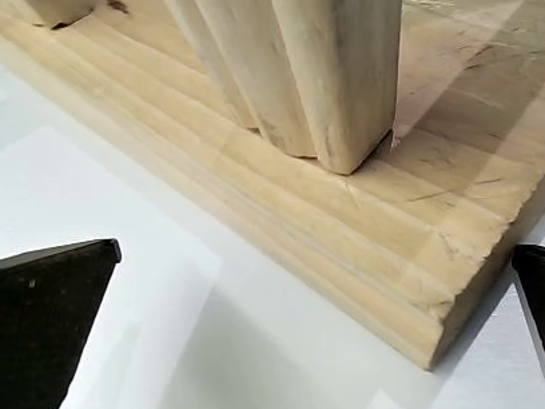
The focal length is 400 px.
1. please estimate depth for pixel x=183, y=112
12.6 cm.
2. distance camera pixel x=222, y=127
12.4 cm.
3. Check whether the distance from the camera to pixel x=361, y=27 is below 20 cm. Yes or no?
Yes.
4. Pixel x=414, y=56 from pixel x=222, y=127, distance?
5.8 cm.
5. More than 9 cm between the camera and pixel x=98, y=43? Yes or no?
Yes.
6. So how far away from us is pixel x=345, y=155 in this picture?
9.1 cm.
